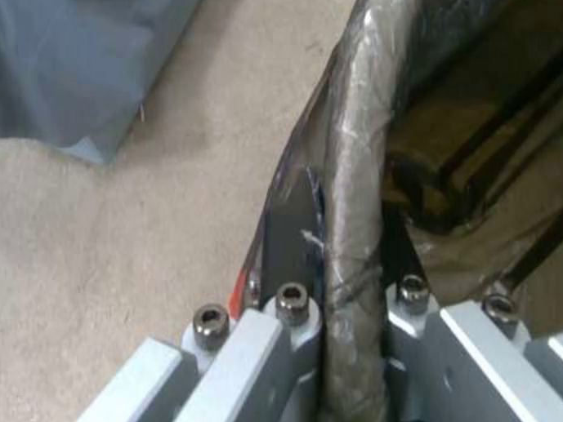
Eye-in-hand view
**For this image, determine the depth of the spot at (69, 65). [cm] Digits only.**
38.6

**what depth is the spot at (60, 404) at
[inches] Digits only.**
17.8

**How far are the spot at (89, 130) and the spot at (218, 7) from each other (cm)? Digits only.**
34.1

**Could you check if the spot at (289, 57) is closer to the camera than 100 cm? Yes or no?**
yes

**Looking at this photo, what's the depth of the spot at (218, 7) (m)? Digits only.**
0.704

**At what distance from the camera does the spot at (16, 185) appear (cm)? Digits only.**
58.6

